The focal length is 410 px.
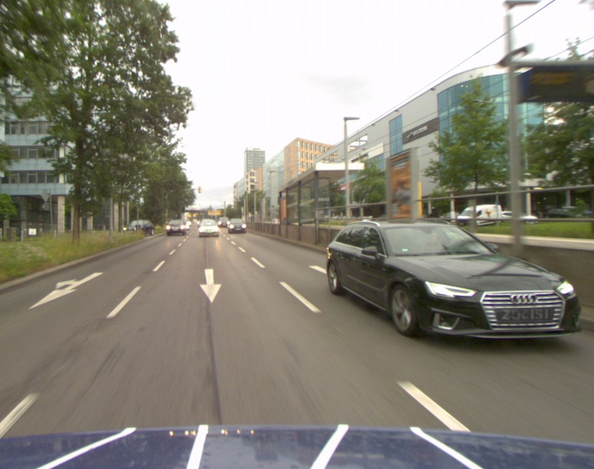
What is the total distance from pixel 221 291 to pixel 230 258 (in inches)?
303

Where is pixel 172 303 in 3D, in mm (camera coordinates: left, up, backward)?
(2522, -1374, -7879)

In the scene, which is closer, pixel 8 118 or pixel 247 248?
pixel 8 118

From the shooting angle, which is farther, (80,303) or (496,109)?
(496,109)

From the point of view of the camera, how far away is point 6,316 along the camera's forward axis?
21.5ft

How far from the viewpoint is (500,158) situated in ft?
146

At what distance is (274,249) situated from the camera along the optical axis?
21132mm

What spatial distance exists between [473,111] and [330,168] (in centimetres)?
2800

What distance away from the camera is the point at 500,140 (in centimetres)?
4124

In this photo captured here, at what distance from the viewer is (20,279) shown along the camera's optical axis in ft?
31.6

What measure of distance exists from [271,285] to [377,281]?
3.96 m

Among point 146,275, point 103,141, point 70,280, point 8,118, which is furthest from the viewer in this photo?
point 103,141

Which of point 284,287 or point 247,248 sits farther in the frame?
point 247,248

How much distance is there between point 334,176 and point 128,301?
50.8 ft

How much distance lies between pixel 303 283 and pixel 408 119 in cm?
7289

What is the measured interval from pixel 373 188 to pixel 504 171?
21791mm

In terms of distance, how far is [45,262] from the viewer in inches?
449

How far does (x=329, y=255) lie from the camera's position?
8.59 meters

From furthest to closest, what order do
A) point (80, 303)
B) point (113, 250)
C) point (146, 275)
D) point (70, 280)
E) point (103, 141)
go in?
1. point (113, 250)
2. point (103, 141)
3. point (146, 275)
4. point (70, 280)
5. point (80, 303)

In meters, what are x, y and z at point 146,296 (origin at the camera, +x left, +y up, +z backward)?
(3.32, -1.36, -8.51)

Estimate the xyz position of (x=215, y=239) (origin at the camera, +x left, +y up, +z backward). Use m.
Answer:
(6.82, -0.39, -32.29)

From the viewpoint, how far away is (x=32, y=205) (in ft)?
171

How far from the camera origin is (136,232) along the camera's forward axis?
29.7 metres
